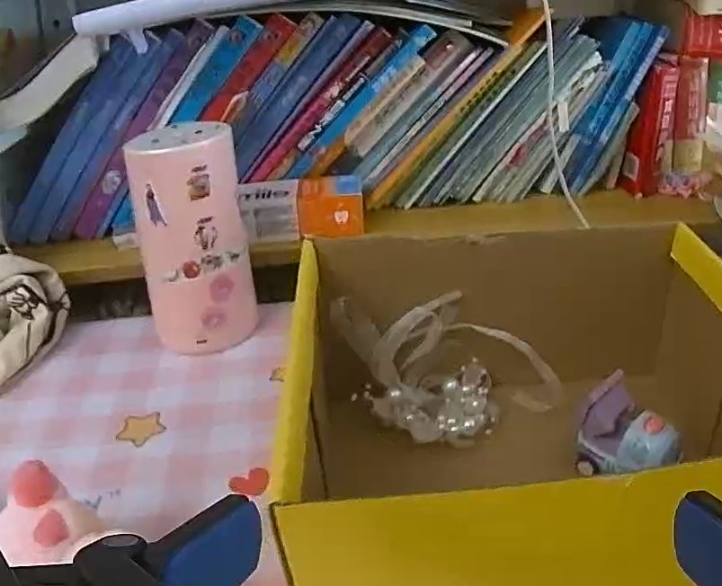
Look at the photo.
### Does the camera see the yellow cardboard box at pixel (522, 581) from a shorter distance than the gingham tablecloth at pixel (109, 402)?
yep

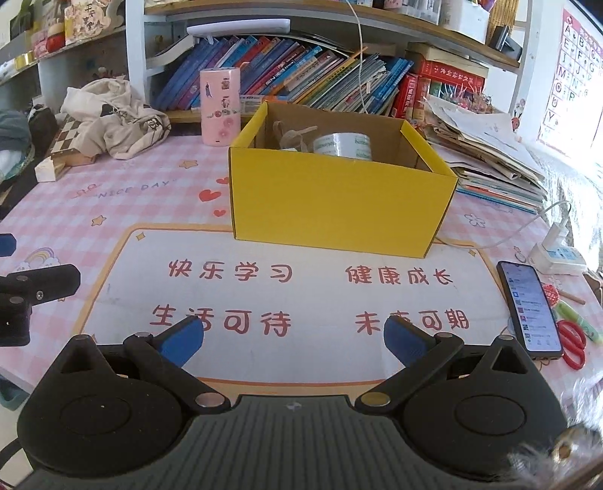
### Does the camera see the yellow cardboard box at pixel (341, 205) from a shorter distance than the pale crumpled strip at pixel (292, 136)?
yep

